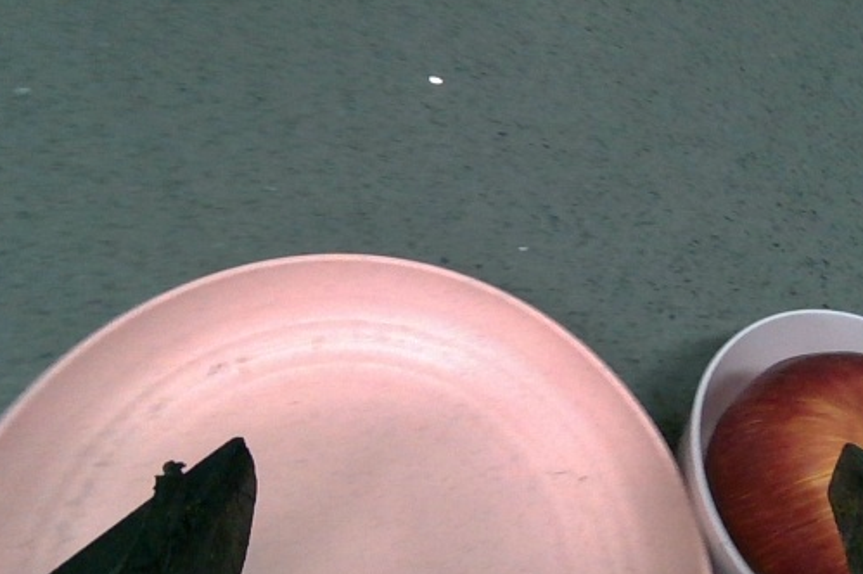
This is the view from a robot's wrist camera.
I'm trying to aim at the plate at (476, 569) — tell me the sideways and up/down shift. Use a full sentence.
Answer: Aiming the tool tip at the plate without moving forward requires 9 millimeters to the left and 106 millimeters down.
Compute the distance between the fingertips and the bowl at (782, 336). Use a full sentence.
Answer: Measured from the fingertips, the bowl at (782, 336) is 174 millimeters away.
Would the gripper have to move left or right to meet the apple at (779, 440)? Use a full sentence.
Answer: With respect to the fingers, the apple is located on the right.
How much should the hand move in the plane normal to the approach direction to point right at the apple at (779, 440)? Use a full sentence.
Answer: The alignment correction needed for the apple at (779, 440) in the tool frame is 79 millimeters to the right and 57 millimeters down.
